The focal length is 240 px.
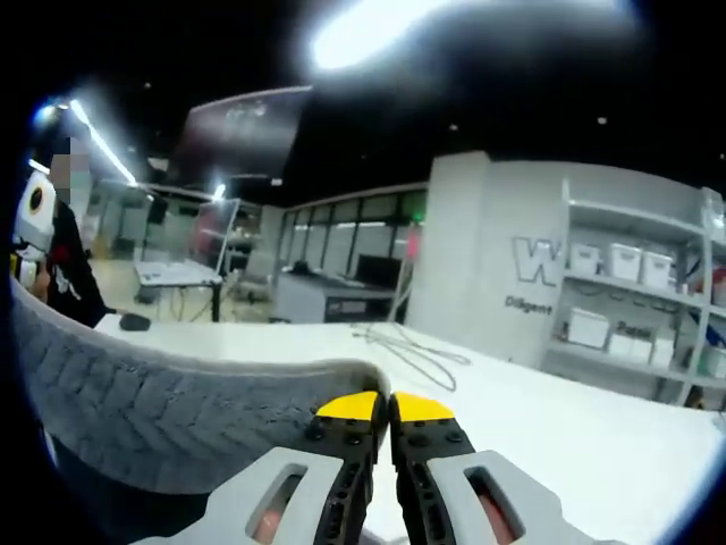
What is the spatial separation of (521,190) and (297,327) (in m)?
2.629

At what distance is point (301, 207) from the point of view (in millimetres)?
5455

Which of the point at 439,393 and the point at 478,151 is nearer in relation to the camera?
the point at 439,393

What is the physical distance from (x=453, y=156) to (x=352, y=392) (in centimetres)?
314.8

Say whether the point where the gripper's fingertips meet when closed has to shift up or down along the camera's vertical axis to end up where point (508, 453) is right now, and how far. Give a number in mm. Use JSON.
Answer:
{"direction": "down", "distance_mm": 215}

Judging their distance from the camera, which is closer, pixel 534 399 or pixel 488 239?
pixel 534 399

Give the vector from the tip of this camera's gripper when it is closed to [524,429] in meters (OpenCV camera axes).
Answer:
(0.269, 0.224, 0.206)

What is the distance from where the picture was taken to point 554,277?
1933 mm

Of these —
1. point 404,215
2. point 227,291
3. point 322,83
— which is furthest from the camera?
point 404,215

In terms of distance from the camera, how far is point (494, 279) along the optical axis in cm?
237.6

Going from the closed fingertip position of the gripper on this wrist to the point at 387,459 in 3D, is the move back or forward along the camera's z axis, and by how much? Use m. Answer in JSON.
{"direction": "forward", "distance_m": 0.132}

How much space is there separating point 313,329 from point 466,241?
2.123 meters

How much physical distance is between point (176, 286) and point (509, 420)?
0.847 metres

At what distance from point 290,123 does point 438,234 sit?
7.634 feet

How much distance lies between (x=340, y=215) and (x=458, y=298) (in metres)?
3.512

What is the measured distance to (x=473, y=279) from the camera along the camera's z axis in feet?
8.095

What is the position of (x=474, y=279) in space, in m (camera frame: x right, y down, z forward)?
(1.055, -0.034, 2.480)

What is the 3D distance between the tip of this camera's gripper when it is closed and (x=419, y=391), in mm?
406

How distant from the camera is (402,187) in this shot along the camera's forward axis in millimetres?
3861

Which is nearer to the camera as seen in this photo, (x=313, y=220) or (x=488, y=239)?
(x=488, y=239)

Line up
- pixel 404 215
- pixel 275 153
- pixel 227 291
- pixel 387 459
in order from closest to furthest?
pixel 387 459
pixel 275 153
pixel 227 291
pixel 404 215

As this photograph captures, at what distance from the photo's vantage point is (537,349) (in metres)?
1.969

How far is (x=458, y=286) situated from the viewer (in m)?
2.465

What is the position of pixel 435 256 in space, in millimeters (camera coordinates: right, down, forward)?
(655, -308, 2693)

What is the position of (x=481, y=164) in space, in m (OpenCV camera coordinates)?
(1.200, -1.374, 2.363)

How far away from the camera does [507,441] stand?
0.305 m

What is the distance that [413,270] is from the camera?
9.379ft
